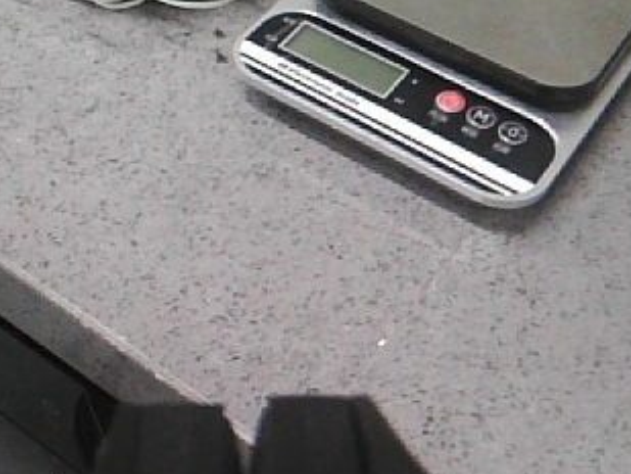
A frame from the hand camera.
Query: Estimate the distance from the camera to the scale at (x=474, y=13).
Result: 0.447 m
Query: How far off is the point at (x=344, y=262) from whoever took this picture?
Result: 0.398 m
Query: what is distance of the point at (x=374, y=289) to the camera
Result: 0.392 m
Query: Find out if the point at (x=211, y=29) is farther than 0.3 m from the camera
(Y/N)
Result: Y
